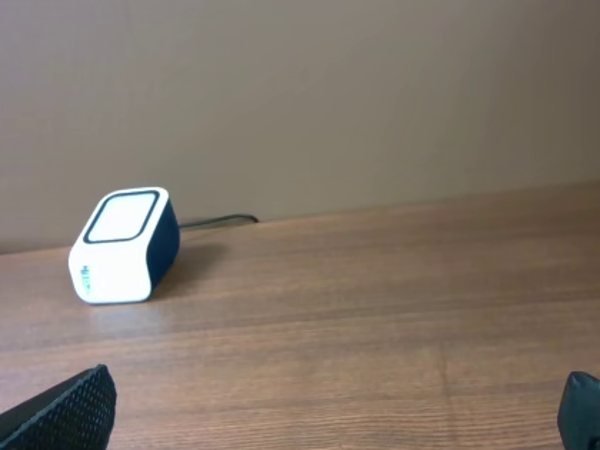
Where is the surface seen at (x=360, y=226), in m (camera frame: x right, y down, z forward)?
(0.078, 0.002, 0.586)

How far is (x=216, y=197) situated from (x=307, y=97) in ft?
0.61

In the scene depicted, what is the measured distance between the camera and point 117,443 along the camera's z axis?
13.20 inches

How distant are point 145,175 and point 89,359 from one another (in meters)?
0.28

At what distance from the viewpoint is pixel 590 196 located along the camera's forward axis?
0.56 m

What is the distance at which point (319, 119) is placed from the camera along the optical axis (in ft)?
1.93

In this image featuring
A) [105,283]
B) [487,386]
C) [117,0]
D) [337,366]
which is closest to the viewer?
[487,386]

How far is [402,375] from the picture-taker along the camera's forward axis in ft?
1.13

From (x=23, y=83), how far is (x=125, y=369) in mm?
403

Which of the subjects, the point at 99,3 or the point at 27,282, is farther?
the point at 27,282

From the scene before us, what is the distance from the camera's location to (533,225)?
51.6cm

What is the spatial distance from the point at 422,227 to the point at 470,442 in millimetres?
306

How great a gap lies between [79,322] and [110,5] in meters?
0.36

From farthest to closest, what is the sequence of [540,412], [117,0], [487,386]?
[117,0] → [487,386] → [540,412]

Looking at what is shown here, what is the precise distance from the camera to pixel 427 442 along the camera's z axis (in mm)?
287

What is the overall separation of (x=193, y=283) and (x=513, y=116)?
438mm

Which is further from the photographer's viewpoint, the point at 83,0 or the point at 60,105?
the point at 60,105

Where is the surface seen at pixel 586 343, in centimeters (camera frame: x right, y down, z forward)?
(22.0, 9.1, 33.7)

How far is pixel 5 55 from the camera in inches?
22.99

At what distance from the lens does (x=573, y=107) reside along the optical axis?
553 millimetres

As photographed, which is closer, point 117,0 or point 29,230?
point 117,0

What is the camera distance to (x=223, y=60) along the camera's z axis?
56.6cm

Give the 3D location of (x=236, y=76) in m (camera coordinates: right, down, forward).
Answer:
(-0.076, -0.182, 0.572)
